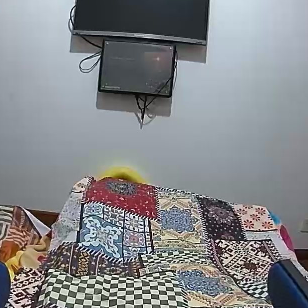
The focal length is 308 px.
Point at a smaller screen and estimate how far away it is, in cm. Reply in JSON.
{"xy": [137, 67], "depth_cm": 155.8}
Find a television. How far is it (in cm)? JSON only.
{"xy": [141, 2], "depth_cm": 148.0}
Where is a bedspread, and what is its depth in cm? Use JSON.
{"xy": [187, 282], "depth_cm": 58.3}
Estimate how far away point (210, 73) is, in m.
1.63
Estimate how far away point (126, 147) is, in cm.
174.3
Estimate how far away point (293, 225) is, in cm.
185.5
